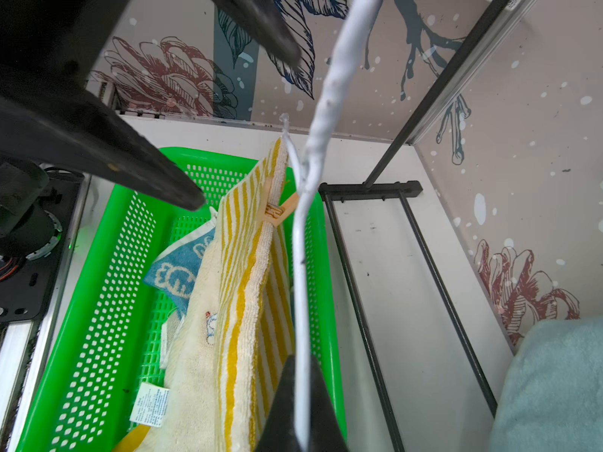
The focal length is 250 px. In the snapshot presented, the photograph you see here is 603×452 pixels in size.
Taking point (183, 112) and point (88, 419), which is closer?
point (88, 419)

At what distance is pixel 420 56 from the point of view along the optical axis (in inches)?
22.09

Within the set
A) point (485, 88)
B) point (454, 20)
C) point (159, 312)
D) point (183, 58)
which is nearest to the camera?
point (159, 312)

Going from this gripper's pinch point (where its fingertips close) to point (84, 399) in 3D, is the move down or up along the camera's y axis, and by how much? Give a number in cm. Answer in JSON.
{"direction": "down", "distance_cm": 10.0}

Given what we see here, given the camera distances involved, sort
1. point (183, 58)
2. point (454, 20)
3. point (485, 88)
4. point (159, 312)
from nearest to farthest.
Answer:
1. point (159, 312)
2. point (183, 58)
3. point (454, 20)
4. point (485, 88)

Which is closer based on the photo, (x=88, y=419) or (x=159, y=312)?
(x=88, y=419)

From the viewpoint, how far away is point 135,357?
0.994 feet

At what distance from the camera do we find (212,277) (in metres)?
0.329

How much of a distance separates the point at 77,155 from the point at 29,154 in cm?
1.2

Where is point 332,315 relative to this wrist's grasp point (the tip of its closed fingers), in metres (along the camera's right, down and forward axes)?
(0.037, 0.050, 0.209)

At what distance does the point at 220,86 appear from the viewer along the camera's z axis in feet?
1.760

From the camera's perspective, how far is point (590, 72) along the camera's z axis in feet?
1.331

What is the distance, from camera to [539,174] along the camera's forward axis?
0.473m

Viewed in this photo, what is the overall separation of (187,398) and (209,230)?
7.93 inches

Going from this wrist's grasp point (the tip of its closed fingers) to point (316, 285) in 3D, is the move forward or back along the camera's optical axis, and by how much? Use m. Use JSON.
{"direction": "forward", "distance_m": 0.233}

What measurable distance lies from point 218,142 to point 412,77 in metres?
0.475

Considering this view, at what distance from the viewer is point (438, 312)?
1.539 ft

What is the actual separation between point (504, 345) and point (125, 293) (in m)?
0.633

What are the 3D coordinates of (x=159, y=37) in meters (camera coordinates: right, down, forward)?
(-0.251, -0.310, 0.443)

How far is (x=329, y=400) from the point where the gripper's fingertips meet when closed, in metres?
0.025

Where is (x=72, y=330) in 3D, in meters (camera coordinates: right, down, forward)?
(-0.206, 0.088, 0.227)

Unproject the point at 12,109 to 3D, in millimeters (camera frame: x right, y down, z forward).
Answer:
(-78, -30, 68)

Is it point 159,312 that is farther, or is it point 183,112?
point 183,112

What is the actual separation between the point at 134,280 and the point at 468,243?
26.16 inches

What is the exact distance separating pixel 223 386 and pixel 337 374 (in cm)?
17.5

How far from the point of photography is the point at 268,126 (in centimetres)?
63.6

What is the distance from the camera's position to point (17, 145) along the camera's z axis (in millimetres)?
72
